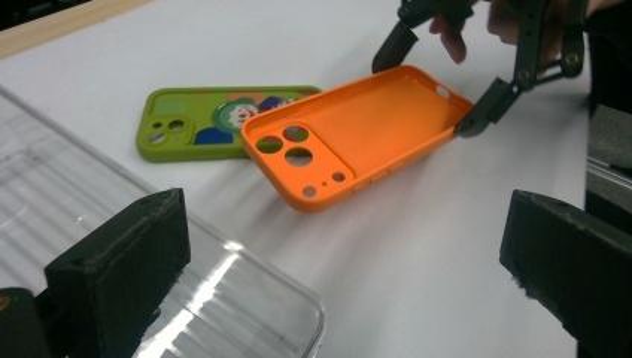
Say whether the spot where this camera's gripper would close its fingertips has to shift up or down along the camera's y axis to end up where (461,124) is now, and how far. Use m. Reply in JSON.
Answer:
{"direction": "up", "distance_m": 0.042}

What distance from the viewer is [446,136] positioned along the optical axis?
0.667 feet

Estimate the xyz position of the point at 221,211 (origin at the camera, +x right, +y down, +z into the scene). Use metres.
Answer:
(-0.064, 0.022, 0.220)

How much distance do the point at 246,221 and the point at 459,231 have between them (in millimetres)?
150

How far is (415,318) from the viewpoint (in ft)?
0.620

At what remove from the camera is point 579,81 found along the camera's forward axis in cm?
37.8

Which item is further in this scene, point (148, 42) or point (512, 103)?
point (148, 42)

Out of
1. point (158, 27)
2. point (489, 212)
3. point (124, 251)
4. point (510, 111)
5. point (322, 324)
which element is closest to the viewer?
point (124, 251)

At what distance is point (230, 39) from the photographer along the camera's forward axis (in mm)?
358

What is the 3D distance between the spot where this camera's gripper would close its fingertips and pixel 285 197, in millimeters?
66

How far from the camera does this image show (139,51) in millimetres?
328

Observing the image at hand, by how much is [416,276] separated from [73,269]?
0.190 metres

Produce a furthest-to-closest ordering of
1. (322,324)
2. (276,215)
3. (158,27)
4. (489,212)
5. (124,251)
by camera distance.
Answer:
(158,27) → (489,212) → (276,215) → (322,324) → (124,251)

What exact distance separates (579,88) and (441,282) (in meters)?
0.322

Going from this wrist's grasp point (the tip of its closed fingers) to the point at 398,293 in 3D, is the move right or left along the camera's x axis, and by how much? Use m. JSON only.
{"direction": "right", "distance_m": 0.041}

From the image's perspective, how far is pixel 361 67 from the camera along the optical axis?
0.349 metres

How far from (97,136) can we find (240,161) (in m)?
0.115

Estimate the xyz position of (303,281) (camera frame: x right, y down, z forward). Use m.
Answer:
(-0.008, 0.062, 0.196)

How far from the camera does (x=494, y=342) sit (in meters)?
0.186

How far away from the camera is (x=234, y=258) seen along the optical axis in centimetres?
20.0

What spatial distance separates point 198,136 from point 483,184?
22.9cm

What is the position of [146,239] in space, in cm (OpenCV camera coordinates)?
(-3.6, 1.3, 6.9)

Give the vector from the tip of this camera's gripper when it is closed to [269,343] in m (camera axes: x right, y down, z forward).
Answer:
(-0.035, 0.080, 0.058)

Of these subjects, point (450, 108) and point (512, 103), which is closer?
point (512, 103)

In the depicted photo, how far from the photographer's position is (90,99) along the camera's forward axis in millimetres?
277

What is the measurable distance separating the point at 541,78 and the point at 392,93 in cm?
9.2
